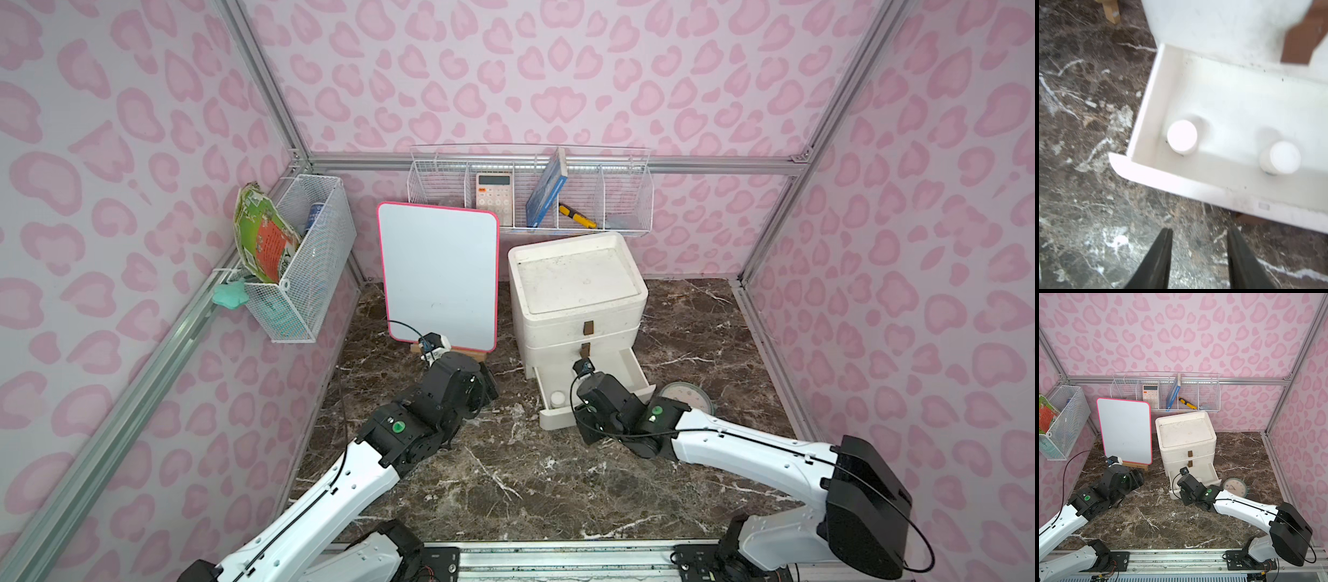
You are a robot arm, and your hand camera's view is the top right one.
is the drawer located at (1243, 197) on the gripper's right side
yes
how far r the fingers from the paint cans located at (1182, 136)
approximately 4.0 inches
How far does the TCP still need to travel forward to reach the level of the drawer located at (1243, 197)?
approximately 1.5 inches
